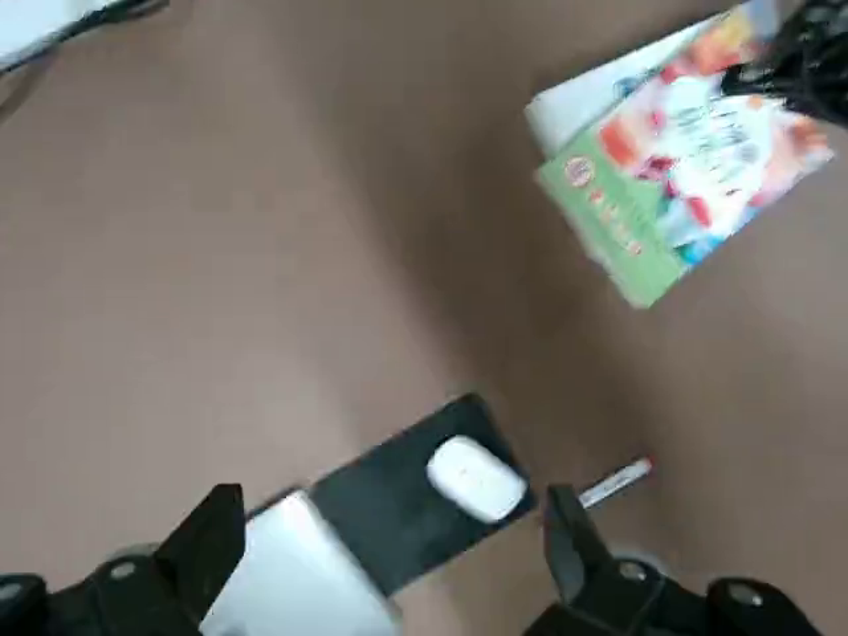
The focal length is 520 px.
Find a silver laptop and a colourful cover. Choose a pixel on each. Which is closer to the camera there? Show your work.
Silver laptop: pixel (298, 583), depth ≈ 56.3 cm
Colourful cover: pixel (655, 184), depth ≈ 50.3 cm
Compare the depths: 50.3 < 56.3
Closer: colourful cover
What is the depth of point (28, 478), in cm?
51.8
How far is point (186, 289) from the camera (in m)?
0.51
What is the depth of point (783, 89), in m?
0.49
